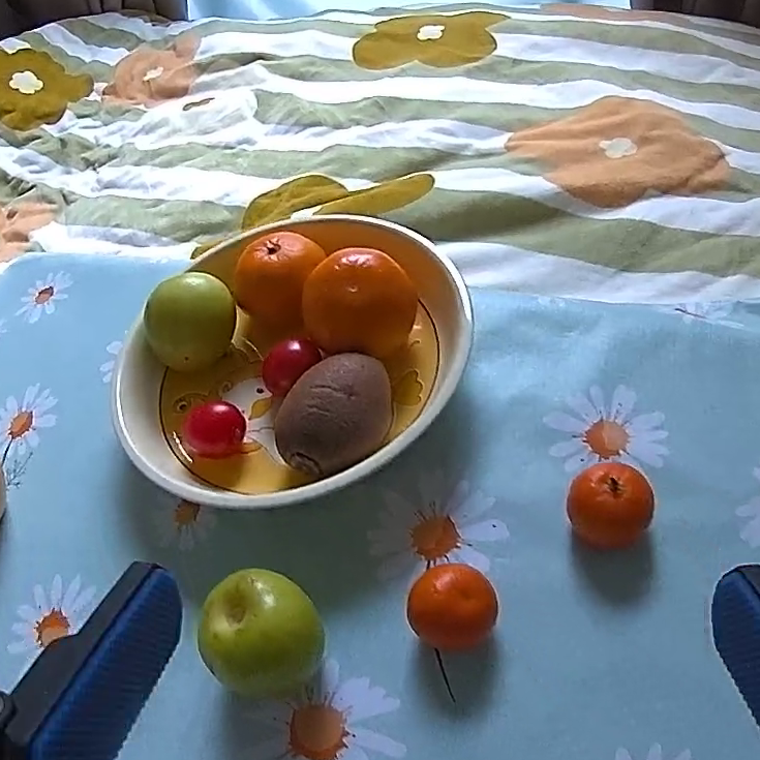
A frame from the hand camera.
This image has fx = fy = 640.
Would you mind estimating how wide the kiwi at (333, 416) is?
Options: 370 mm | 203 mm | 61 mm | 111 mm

61 mm

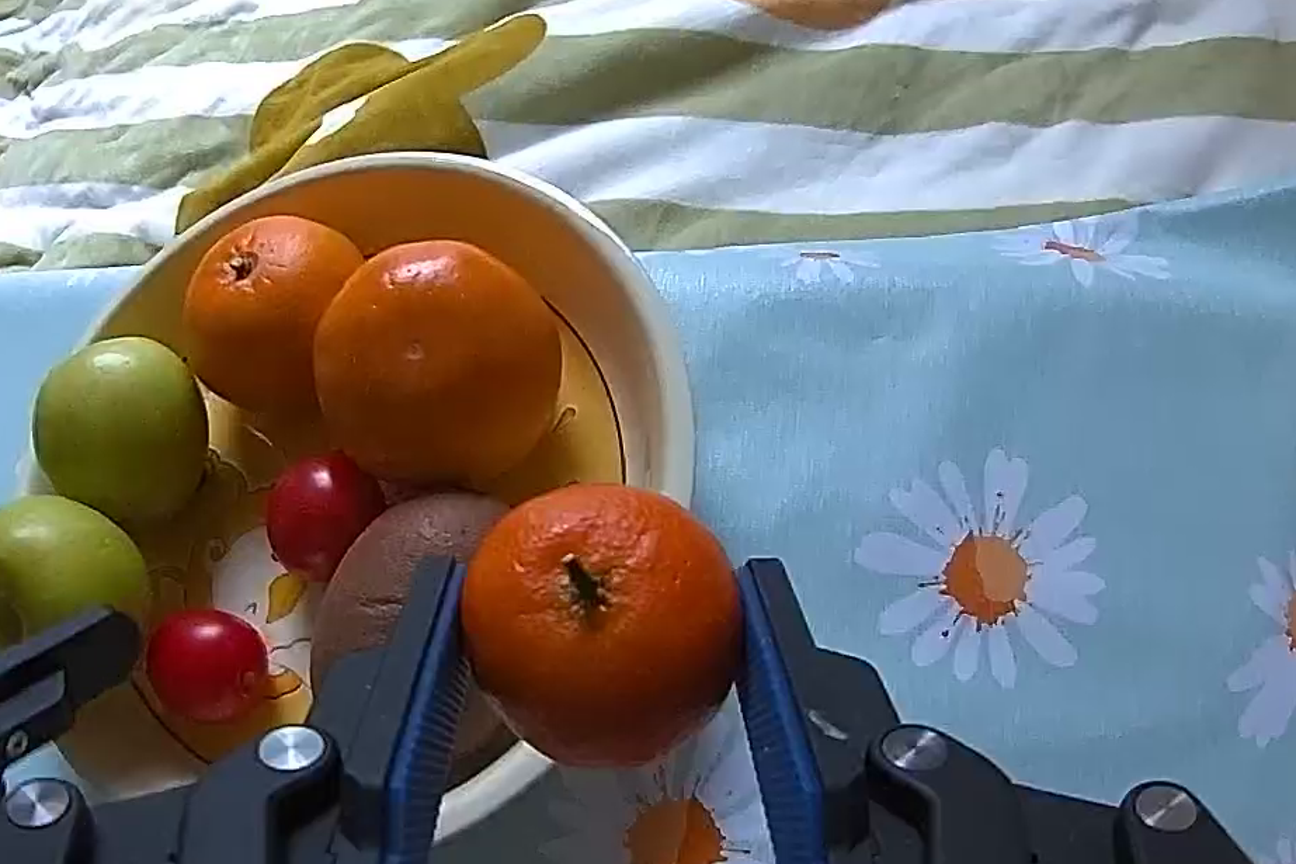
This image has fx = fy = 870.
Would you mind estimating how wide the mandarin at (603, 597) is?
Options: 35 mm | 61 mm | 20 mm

35 mm

